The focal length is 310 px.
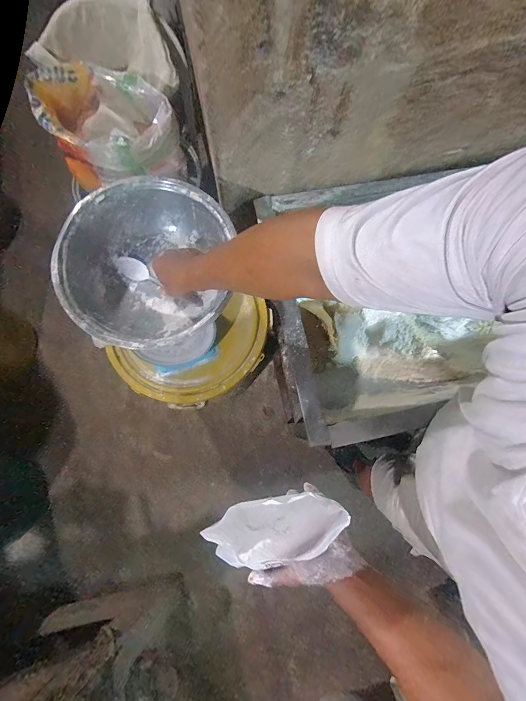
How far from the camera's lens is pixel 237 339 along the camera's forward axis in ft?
2.583

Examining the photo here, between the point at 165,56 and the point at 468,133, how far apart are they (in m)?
0.773

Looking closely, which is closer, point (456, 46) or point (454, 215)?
point (454, 215)

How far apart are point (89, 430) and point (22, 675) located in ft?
2.296

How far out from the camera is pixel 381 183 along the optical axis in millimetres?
672

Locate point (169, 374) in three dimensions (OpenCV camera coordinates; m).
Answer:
(-0.243, 0.063, 0.796)

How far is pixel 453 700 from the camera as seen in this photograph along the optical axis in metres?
0.308

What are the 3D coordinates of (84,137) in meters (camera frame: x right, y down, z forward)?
(-0.462, -0.551, 0.796)

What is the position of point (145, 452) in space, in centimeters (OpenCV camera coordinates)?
(-50.3, 43.8, 131.8)

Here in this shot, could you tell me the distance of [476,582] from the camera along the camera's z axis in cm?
24.2

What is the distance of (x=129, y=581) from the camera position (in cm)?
114.0

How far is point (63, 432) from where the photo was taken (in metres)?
1.209

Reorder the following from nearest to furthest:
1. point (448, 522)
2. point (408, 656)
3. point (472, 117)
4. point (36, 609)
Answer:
point (448, 522) < point (408, 656) < point (472, 117) < point (36, 609)

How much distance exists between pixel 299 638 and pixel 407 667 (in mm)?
1111

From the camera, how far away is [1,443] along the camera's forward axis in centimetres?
106.6

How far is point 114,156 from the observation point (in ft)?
2.471

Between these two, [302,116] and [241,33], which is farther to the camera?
[302,116]

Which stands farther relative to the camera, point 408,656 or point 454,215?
point 408,656

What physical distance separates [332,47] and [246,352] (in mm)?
578

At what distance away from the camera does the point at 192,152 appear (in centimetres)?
94.9

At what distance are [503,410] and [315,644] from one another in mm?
1401

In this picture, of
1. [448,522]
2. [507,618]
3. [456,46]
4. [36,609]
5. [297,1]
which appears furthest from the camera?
[36,609]

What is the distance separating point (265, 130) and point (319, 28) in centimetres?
14.3
